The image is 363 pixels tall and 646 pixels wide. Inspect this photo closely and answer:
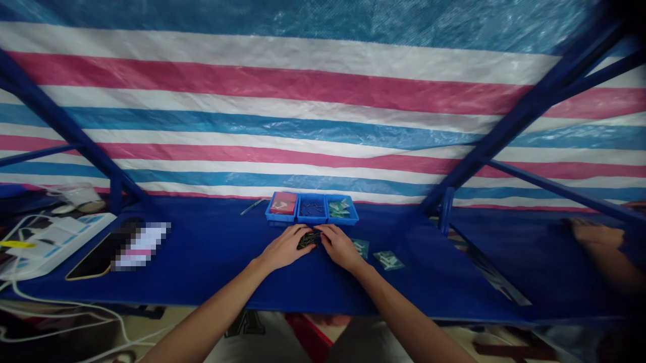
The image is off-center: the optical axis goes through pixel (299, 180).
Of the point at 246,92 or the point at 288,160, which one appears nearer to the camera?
the point at 246,92

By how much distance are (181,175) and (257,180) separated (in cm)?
27.5

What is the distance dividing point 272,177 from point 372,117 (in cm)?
40.7

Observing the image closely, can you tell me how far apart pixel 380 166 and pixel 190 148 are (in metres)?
0.643

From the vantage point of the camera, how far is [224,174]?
0.588 m

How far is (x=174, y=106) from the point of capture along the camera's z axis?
436mm

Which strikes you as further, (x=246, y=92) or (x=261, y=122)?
(x=261, y=122)

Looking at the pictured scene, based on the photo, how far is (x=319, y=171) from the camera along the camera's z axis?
1.890 feet

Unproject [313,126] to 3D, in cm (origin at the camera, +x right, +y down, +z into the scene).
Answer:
(4.0, -20.5, 44.9)

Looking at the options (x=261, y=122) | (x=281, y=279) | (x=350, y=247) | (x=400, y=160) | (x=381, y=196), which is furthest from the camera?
(x=381, y=196)

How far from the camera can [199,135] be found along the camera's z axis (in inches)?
19.74

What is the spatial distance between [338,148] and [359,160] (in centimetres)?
11.0

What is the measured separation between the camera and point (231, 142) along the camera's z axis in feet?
1.701

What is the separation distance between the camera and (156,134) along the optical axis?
19.08 inches

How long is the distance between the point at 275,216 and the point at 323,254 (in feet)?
0.662

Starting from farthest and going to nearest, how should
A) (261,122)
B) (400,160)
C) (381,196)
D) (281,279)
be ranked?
(381,196), (400,160), (261,122), (281,279)

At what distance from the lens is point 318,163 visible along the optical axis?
1.833 feet

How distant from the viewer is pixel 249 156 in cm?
55.5

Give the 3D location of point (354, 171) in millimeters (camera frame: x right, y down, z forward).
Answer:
(198, -46, 567)

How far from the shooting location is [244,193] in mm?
631

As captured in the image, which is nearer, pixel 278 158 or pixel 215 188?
pixel 278 158

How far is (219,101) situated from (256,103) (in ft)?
0.332

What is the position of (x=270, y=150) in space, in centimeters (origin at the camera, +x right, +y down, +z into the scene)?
(-9.7, -13.5, 53.4)
